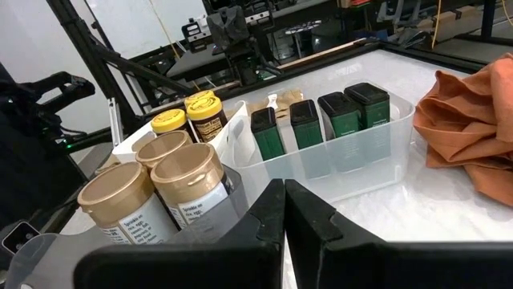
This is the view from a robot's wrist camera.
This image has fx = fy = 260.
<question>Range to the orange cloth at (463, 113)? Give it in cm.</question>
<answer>29.1 centimeters from the camera.</answer>
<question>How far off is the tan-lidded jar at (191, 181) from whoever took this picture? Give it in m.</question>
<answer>About 0.203 meters from the camera.</answer>
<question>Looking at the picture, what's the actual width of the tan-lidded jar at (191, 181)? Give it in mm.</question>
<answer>55 millimeters</answer>
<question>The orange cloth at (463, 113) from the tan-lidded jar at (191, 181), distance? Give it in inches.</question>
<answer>About 11.9 inches, straight-line.</answer>
